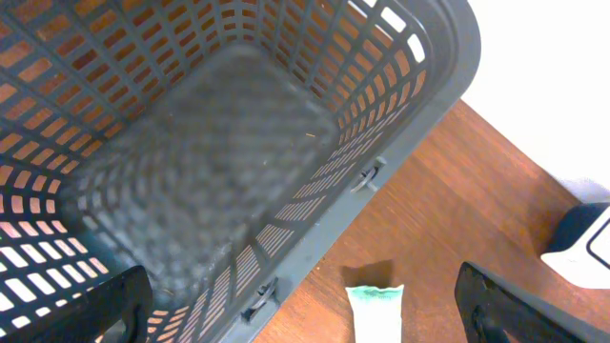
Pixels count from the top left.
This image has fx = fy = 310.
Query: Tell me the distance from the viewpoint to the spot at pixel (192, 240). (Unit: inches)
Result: ~16.4 inches.
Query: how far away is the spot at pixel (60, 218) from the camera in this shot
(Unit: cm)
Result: ~38.2 centimetres.
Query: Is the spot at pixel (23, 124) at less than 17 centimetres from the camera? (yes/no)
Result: No.
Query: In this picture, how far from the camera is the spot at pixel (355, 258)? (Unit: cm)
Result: ~47.4 centimetres.
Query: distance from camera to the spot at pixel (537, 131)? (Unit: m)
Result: ~0.511 metres.
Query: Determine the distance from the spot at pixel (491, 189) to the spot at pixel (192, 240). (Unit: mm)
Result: ~491 millimetres.
